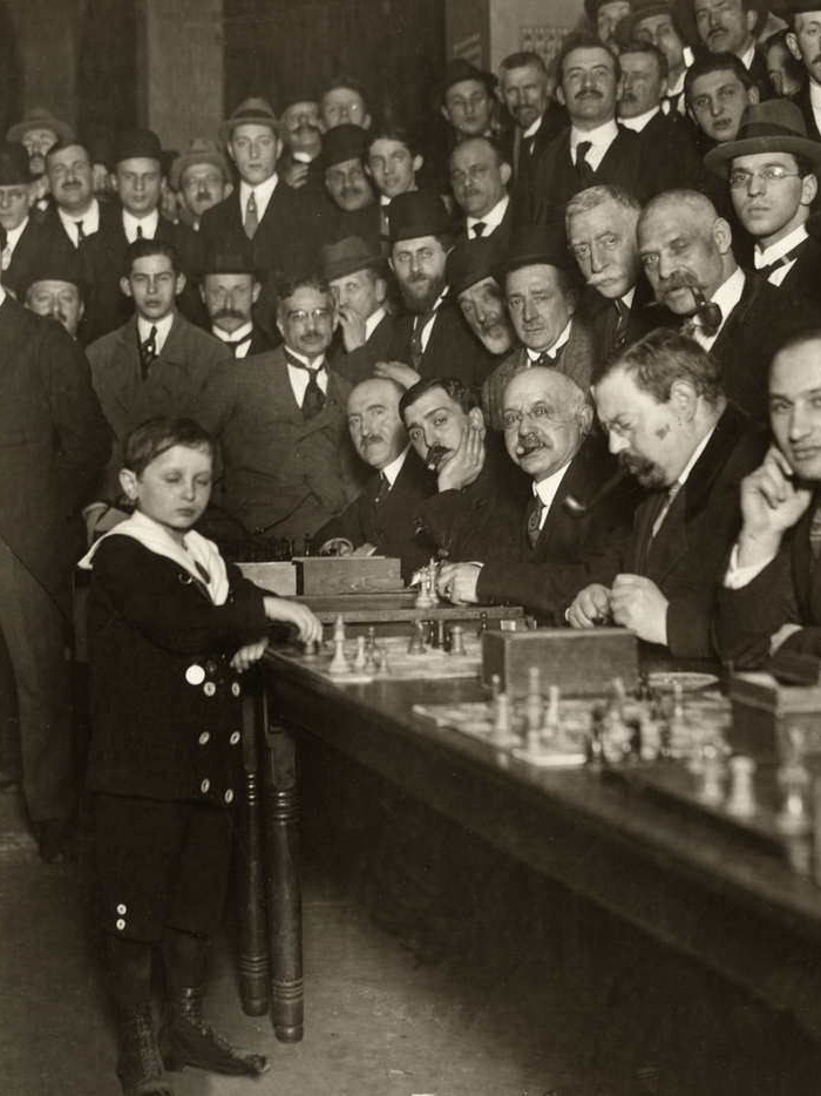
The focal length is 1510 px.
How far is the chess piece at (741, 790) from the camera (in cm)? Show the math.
Endpoints: (741, 755), (741, 818)
Actual size ≈ 7.9 cm
Size in pixels = 818 - 755 = 63 px
Distance from the camera = focal length * actual size / size in pixels = 1510 * 7.9 / 63 = 189.3 cm
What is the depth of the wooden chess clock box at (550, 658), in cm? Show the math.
Endpoints: (481, 664), (640, 661)
Actual size ≈ 29.8 cm
Size in pixels = sqrt((640 - 481)^2 + (664 - 661)^2) = 159 px
Distance from the camera = focal length * actual size / size in pixels = 1510 * 29.8 / 159 = 283.0 cm
